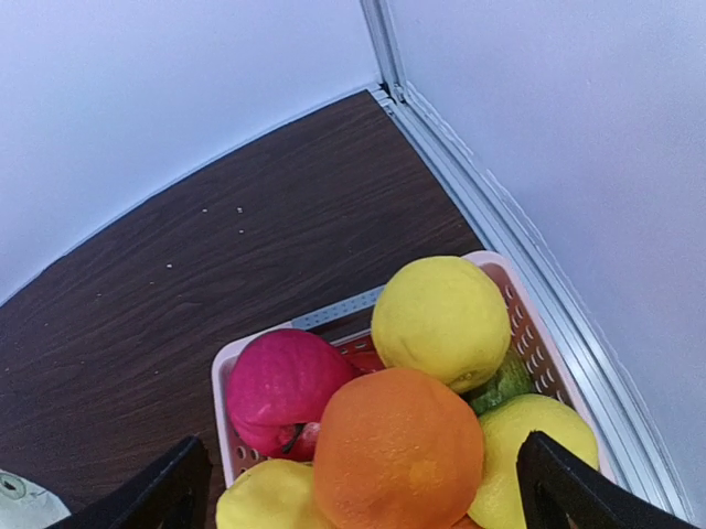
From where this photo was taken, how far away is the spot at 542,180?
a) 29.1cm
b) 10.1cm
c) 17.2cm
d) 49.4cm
a) 29.1cm
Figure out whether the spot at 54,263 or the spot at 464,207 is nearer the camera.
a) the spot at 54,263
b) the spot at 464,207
b) the spot at 464,207
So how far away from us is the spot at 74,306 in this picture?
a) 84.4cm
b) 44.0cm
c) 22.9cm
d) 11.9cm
b) 44.0cm
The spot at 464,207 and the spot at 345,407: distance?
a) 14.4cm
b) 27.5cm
b) 27.5cm
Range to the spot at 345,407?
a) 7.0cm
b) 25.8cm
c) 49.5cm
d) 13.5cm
d) 13.5cm
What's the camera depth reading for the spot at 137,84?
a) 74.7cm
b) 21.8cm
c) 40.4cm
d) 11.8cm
c) 40.4cm
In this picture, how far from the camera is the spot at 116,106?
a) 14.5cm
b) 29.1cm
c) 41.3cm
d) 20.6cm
c) 41.3cm
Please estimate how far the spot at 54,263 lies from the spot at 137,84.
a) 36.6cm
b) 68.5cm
a) 36.6cm
